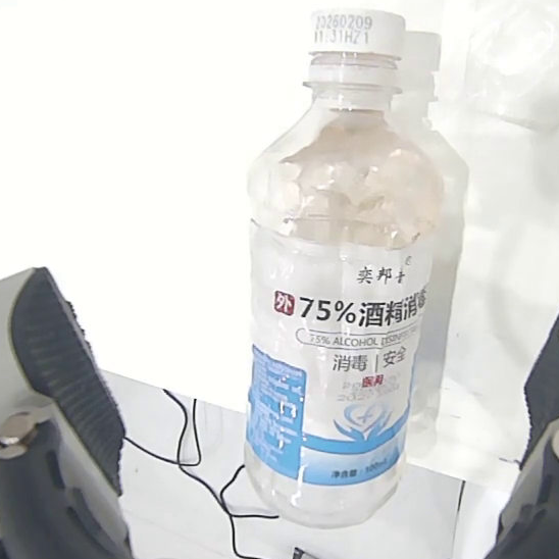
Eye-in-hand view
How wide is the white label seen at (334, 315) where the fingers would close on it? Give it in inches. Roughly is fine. 2
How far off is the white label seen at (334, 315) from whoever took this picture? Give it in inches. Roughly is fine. 6
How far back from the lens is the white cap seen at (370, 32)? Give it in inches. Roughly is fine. 5
